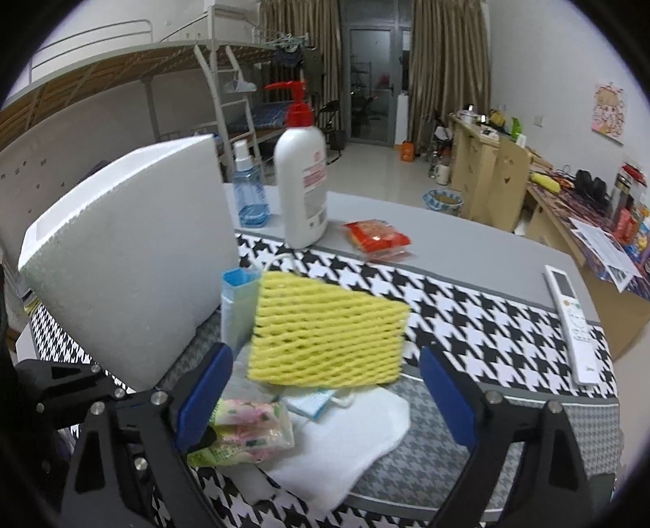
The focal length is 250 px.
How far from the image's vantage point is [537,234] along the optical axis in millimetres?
568

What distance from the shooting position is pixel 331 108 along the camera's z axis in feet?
7.481

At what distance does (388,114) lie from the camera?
300.1 cm

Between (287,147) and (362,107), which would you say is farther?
(362,107)

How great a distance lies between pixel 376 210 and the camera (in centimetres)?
38.1

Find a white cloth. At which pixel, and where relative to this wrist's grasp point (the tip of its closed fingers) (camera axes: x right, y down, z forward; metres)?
[354, 435], offset (0.019, 0.075, 0.020)

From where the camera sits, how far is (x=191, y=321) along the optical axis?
206 mm

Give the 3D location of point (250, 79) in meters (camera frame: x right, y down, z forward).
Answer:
(-1.137, -2.999, 2.774)

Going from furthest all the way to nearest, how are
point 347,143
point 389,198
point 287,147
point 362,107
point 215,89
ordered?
point 347,143 > point 362,107 > point 389,198 > point 215,89 > point 287,147

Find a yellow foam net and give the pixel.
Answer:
(329, 331)

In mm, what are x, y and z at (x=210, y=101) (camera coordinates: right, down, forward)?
(-1461, -2221, 2320)

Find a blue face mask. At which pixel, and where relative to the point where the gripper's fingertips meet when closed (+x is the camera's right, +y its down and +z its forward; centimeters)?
[238, 309], offset (-5.8, -1.5, 2.7)

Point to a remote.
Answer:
[571,313]

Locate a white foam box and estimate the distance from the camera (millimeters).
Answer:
(122, 252), 123 millimeters

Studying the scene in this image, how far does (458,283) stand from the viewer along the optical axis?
0.856 feet

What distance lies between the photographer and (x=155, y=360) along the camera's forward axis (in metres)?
0.170

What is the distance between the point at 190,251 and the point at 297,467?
7.25 inches

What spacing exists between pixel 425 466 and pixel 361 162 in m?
3.026

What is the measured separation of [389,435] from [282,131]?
3.067 meters

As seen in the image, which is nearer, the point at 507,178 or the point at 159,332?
the point at 159,332

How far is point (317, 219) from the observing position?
0.301 metres

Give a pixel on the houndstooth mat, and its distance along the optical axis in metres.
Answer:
(467, 309), 0.234 metres

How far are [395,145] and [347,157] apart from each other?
3.048 feet
